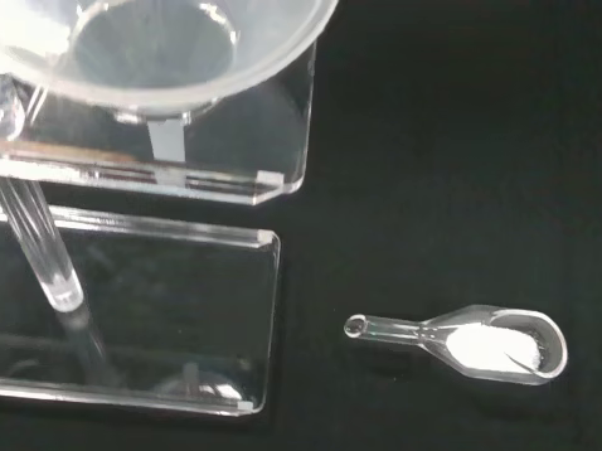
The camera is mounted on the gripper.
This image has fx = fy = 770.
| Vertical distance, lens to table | 35 centimetres |
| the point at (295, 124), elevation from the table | 18 centimetres |
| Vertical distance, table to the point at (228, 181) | 18 centimetres |
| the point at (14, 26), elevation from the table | 21 centimetres |
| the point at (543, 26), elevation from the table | 0 centimetres |
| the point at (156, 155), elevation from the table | 18 centimetres |
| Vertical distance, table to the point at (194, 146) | 18 centimetres |
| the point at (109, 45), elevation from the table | 19 centimetres |
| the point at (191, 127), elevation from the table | 18 centimetres |
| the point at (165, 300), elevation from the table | 0 centimetres |
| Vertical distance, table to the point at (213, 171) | 18 centimetres |
